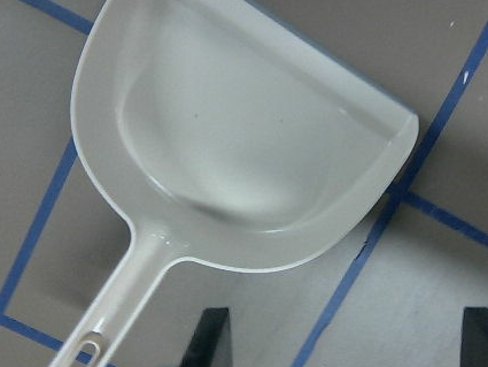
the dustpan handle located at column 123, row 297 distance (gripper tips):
0.234 m
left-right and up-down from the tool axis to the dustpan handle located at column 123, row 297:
0.137 m to the left / 0.068 m down
